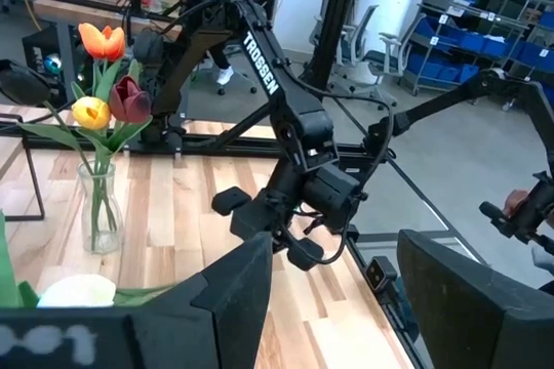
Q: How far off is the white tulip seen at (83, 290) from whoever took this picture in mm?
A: 210
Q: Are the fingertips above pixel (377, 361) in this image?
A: yes
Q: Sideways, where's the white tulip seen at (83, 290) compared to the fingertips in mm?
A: left by 154
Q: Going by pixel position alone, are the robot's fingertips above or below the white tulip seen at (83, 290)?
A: above
